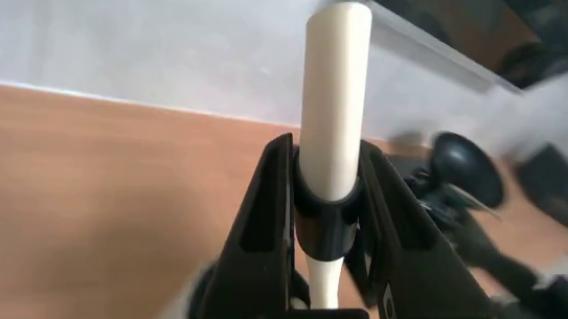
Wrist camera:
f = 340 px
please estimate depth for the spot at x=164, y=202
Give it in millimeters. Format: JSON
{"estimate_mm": 510}
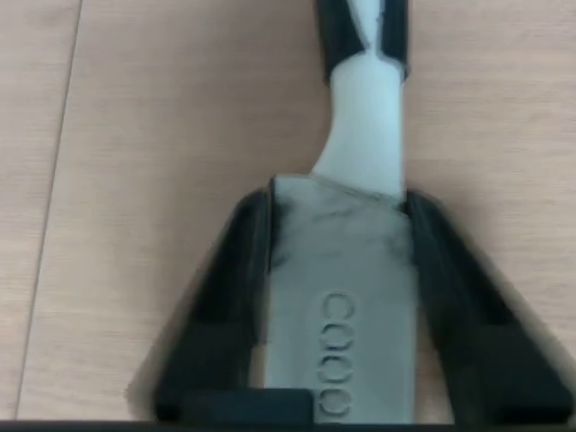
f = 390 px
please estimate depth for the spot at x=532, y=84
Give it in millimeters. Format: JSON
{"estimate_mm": 124}
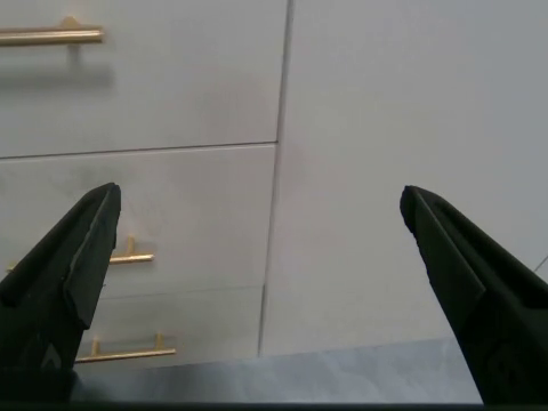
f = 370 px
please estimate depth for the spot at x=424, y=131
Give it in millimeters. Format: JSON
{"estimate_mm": 404}
